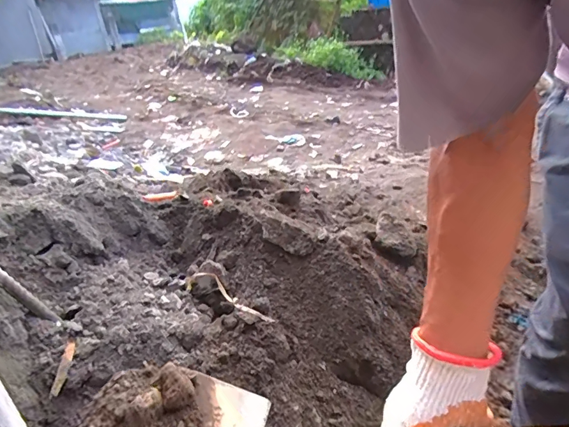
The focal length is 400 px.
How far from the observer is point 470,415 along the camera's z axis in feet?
1.19

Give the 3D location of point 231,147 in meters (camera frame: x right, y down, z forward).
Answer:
(-0.386, -0.473, 2.863)

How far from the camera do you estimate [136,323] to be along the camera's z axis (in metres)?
0.80

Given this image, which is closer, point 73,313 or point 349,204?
point 73,313

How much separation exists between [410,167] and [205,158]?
1.38 metres

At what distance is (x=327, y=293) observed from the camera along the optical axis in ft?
2.81

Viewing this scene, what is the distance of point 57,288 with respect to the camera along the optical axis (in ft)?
2.77

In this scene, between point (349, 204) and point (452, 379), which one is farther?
point (349, 204)

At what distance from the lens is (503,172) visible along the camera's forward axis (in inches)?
13.69

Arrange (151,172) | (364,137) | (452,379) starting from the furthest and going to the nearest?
(364,137), (151,172), (452,379)

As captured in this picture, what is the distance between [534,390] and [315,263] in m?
0.45

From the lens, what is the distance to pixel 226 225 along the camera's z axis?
98.9 cm

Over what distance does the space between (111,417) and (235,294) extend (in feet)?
1.15

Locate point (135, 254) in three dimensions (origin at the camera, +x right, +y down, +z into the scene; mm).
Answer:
(-389, 105, 1013)

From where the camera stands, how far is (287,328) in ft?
2.71

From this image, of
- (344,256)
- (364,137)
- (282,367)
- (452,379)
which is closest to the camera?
(452,379)

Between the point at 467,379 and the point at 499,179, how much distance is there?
175mm

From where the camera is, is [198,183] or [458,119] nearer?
[458,119]

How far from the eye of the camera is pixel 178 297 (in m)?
0.89

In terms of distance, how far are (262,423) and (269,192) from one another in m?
0.94

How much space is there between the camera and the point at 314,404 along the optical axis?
0.77 m

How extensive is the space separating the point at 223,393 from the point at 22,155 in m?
2.06

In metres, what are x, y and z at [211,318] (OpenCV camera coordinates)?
(-0.163, 0.234, 0.881)
